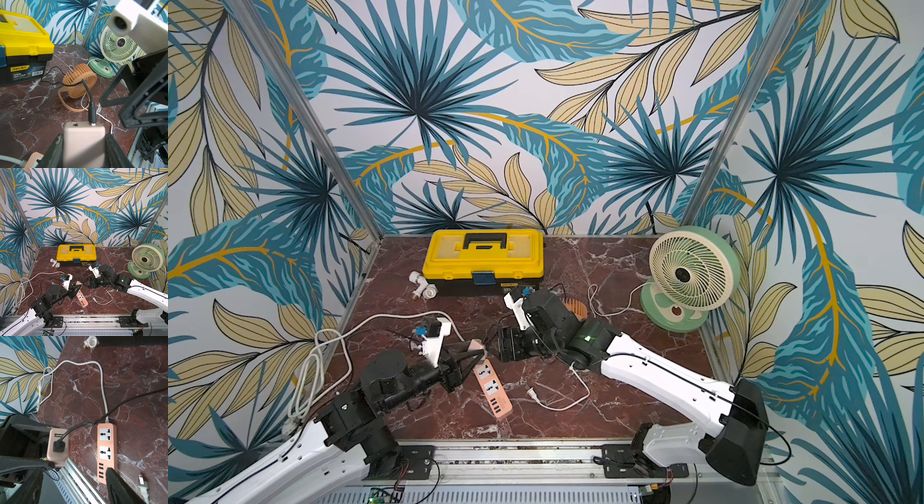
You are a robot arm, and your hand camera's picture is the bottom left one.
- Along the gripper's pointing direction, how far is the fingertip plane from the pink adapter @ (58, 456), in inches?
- About 0.7 in along the axis.
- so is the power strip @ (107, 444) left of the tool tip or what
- no
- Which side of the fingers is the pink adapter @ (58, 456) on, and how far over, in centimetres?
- I'd say 1.9 cm left.
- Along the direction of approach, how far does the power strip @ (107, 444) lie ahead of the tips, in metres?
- About 0.154 m along the axis.
